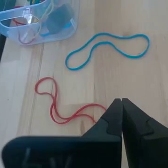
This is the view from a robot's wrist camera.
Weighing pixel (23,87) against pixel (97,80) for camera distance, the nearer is pixel (97,80).
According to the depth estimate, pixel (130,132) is 7.6 cm from the camera.
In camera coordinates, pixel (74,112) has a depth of 21.5 cm.
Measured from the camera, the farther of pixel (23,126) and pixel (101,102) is pixel (23,126).
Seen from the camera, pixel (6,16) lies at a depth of 21.8 cm.
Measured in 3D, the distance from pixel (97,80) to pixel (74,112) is 5.6 cm.
